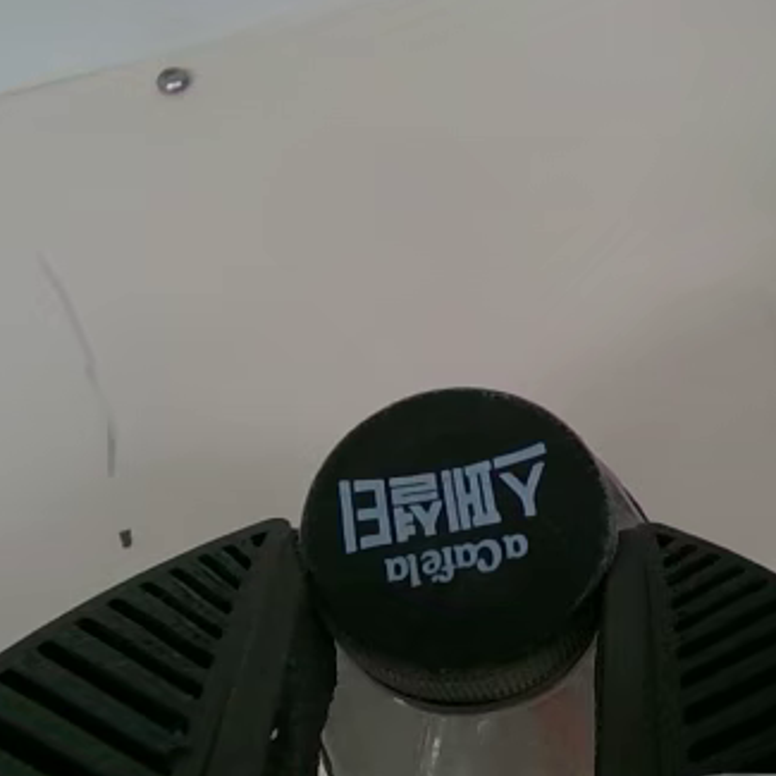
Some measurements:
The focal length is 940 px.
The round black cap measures 3.9 cm across.
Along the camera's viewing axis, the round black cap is 11.7 cm out.
